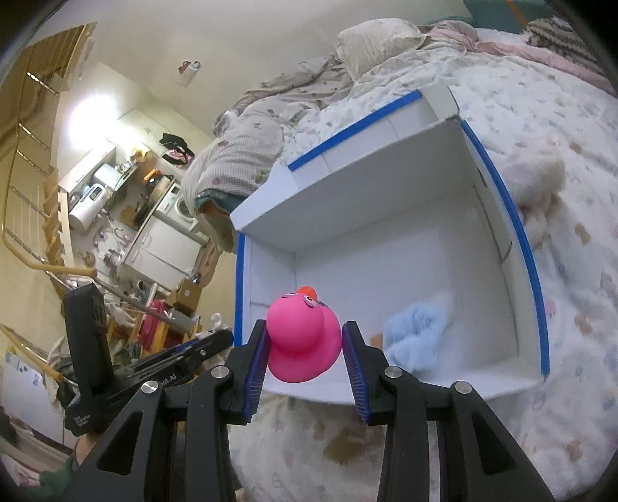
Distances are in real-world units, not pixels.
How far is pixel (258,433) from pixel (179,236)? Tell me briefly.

Pixel (258,433) and pixel (179,236) are 282.7 cm apart.

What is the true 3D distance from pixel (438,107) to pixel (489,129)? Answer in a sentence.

Measured in 3D, the distance from pixel (438,107) to pixel (489,129) is 15.3 cm.

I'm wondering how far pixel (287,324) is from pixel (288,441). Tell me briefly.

Pixel (288,441) and pixel (287,324) sit about 30.7 cm from each other.

